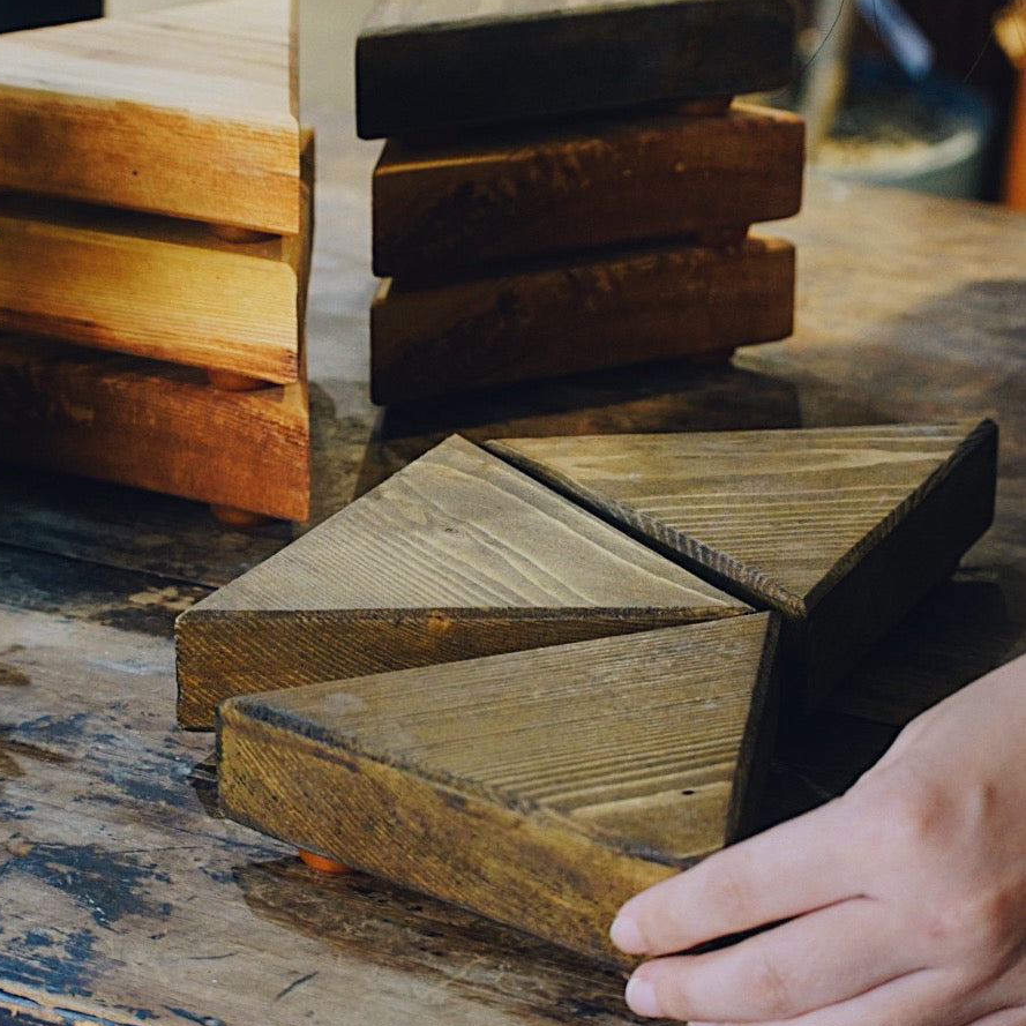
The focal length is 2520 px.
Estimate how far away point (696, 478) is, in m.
0.73
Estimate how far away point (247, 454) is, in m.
0.78
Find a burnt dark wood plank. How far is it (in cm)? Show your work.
Position in the image: (554, 35)
Edge pixels: (357, 42), (789, 27)
Apparent span = √((789 − 357)² + (42 − 27)²) = 432 px
Real span ≈ 14.5 cm
Depth = focal length × real span / apparent span = 2520 × 14.5 / 432 = 84.6 cm
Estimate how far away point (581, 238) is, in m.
0.86
